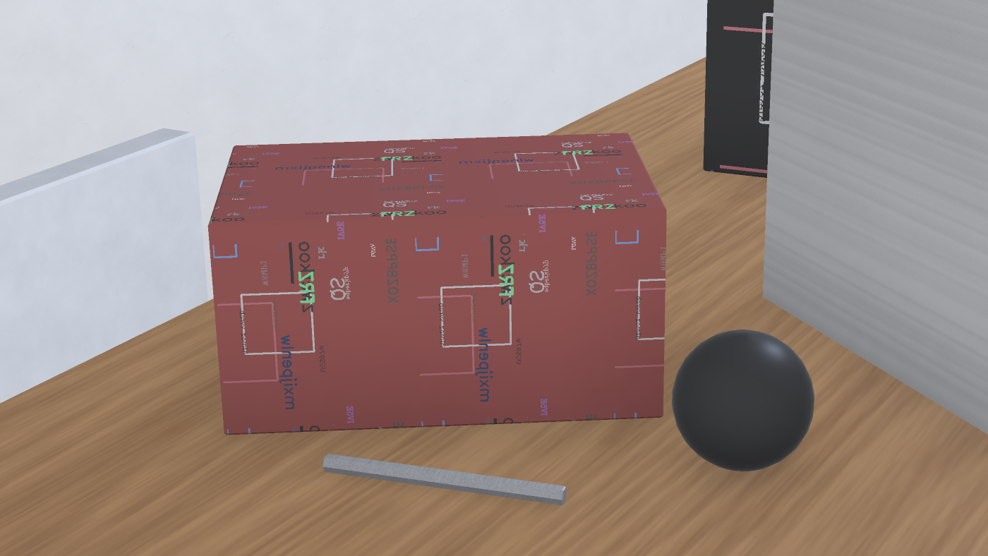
Operator: How much further from the camera does the spot at pixel (x=839, y=50) appear to be than the ball at (x=743, y=400)? Give it in centimeters.
Robot: ~8 centimetres.
Operator: Would you say the spot at pixel (x=388, y=293) sits under 100 centimetres away from the camera? Return a boolean.
Robot: True
Operator: What's the depth of the box at (x=438, y=283) in this frame? Give it in centimeters.
Robot: ~50 centimetres.
Operator: In three-dimensional space, how far apart are the spot at pixel (x=759, y=171) and the spot at pixel (x=890, y=213)? Give it in centimeters.
Robot: ~22 centimetres.
Operator: Give me the range from the camera to the spot at pixel (x=894, y=252). Give it in centimeters.
Robot: ~54 centimetres.
Operator: For this image, is the camera closer to the spot at pixel (x=818, y=214) or not, when compared with the spot at pixel (x=759, y=171)? Return a boolean.
Robot: True
Operator: camera to the spot at pixel (x=399, y=336) distance pls
Give it in centimeters.
Robot: ~51 centimetres.
Operator: Tell me the distance from the camera to the spot at pixel (x=890, y=213). Give it in centimeters.
Robot: ~54 centimetres.
